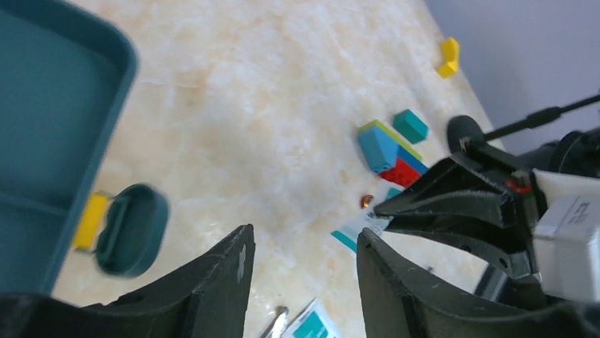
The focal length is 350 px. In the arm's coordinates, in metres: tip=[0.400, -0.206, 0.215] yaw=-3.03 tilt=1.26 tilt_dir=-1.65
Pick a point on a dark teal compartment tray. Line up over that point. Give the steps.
Dark teal compartment tray: at (49, 60)
Where the gripper would land: (188, 275)
Offset right in the image ~ -0.118 m
Offset up in the image ~ 0.101 m
Image right, in the arm's axes = (cos(yaw), sin(yaw)) = (cos(-3.03), sin(-3.03)) = (-0.994, -0.111)
Image up, in the arm's axes = (-sin(yaw), cos(yaw)) = (0.111, -0.994)
Move = offset right * image right + offset up * image up = -0.118 * (-0.994, -0.111) + 0.101 * (0.111, -0.994) = (0.129, -0.087) m
Target = tip + move = (0.400, -0.206) + (0.129, -0.087) = (0.529, -0.293) m
Length of the move = sqrt(0.129**2 + (-0.087)**2) = 0.156 m
Already lined up (within 0.02 m)? 0.156 >= 0.02, so no
